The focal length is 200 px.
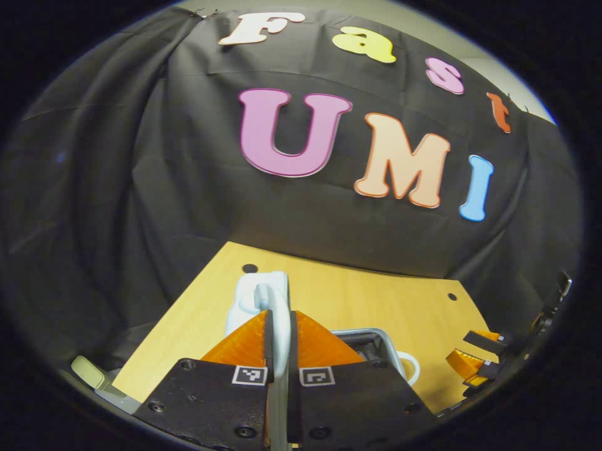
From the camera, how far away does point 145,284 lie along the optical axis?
63.8cm

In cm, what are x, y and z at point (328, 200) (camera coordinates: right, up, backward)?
(8.7, 8.7, -61.6)

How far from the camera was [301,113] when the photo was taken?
48.0 centimetres

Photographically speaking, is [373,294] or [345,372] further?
[373,294]

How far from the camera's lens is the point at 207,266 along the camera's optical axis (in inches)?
22.88

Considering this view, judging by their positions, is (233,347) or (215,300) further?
(215,300)

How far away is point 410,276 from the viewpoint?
0.74 meters

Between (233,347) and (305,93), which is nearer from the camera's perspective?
(233,347)

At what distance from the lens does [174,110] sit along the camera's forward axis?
46.7 cm

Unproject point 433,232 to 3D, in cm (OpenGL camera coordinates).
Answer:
(49.2, -2.4, -63.0)

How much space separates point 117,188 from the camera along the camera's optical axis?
0.45 metres

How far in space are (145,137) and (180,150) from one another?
16.4 cm

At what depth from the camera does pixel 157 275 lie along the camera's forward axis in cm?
70.6

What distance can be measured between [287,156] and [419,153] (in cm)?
41.9

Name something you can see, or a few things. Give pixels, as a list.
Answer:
- lid handle (260, 294)

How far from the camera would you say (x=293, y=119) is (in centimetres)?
49.2

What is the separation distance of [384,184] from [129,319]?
1169 millimetres

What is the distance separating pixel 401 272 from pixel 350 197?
42.9cm
